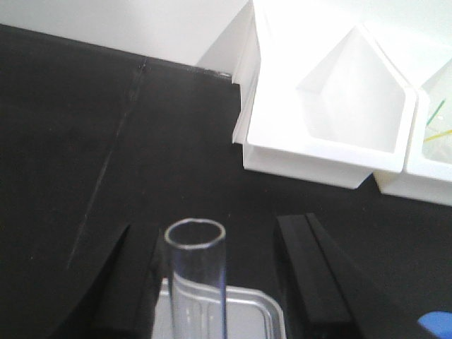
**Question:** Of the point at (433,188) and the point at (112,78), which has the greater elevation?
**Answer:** The point at (433,188)

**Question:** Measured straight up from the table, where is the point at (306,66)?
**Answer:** About 4.2cm

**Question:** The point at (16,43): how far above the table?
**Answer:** About 0.0cm

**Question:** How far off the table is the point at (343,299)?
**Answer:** About 18.2cm

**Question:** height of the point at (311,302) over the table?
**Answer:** About 17.8cm

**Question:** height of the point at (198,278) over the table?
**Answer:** About 15.1cm

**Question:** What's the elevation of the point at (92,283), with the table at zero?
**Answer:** About 17.0cm

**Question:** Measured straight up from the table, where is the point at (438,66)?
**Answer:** About 8.5cm

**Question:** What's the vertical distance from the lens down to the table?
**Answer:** About 24.4cm

